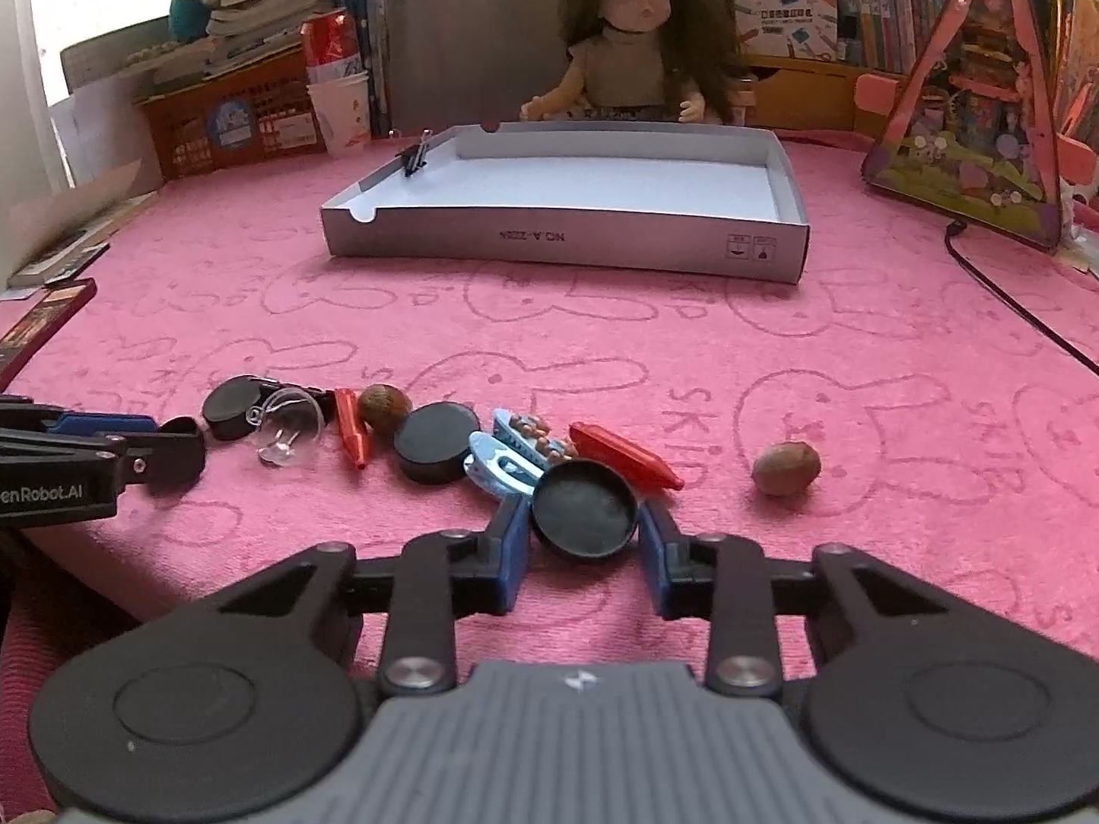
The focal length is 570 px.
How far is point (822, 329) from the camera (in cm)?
26.3
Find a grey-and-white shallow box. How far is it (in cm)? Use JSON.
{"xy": [687, 219], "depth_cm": 29.0}
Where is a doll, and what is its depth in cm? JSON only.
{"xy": [649, 40], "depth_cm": 48.6}
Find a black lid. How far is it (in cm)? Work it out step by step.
Pixel: (582, 507)
Edge pixels: (565, 555), (603, 465)
Apparent span = √((603 - 565)² + (555 - 465)²) = 98 px
Real span ≈ 2.8 cm
Depth = focal length · real span / apparent span = 570 · 2.8 / 98 = 16.3 cm
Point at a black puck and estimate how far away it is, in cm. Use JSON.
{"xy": [227, 405], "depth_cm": 22.0}
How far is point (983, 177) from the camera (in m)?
0.355
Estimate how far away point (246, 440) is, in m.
0.218
